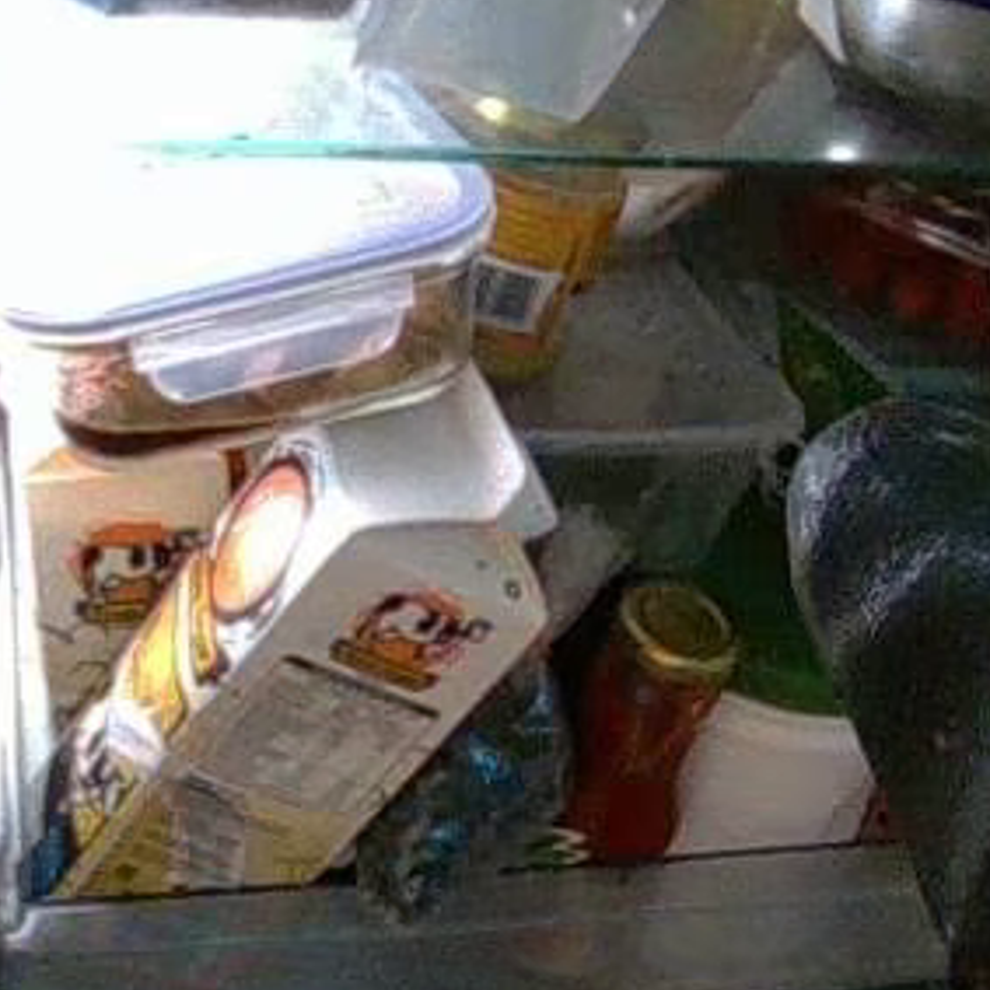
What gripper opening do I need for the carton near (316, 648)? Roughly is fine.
9 cm

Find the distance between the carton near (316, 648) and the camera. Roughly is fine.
38 cm

